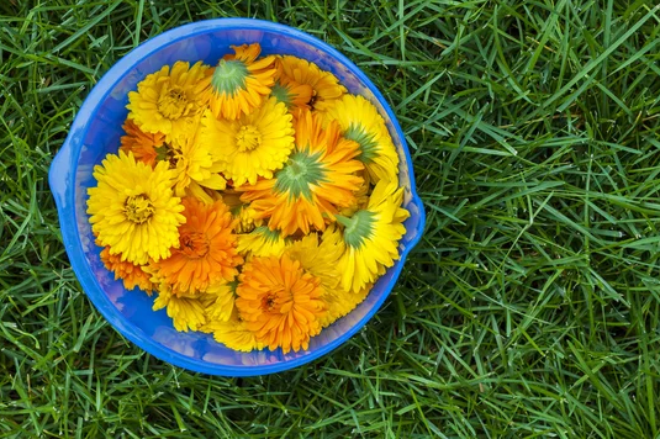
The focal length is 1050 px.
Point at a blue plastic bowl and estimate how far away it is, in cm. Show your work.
Position in the image: (104, 141)
Edge pixels: (200, 22), (200, 370)
Size in the image = 370 − 22 = 348 px
Real size ≈ 19.8 cm
Distance = focal length × real size / size in the image = 1050 × 19.8 / 348 = 59.7 cm
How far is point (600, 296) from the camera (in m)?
0.666
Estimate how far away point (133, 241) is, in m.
0.583
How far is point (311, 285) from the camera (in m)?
0.582
